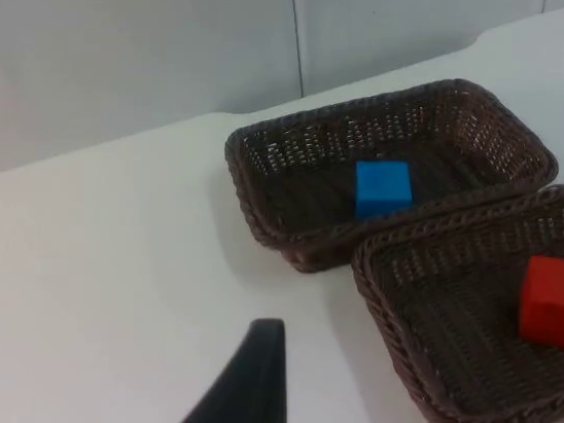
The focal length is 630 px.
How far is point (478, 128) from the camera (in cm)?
68.4
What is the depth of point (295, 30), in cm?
81.1
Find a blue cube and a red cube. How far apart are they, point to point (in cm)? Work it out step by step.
Blue cube: pixel (384, 187), depth ≈ 58.1 cm
Red cube: pixel (557, 303), depth ≈ 47.2 cm
Offset in the image plane ≈ 14.2 cm
Depth offset = 58.1 - 47.2 = 10.9 cm
Distance = sqrt(offset in the image plane^2 + depth offset^2) = sqrt(14.2^2 + 10.9^2) = 17.9 cm
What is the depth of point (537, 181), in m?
0.570
